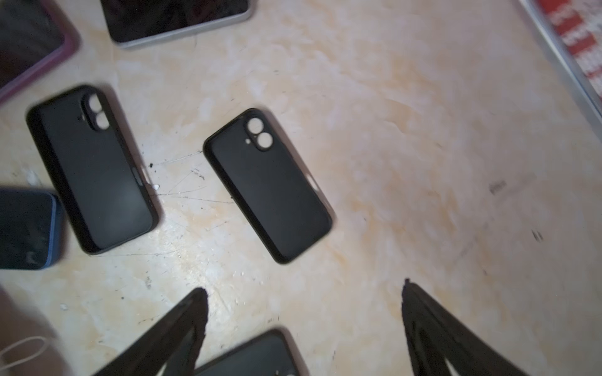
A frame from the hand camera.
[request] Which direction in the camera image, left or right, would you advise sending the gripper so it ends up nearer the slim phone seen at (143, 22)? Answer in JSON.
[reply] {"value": "left"}
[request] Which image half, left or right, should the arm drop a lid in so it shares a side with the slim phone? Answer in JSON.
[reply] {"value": "left"}
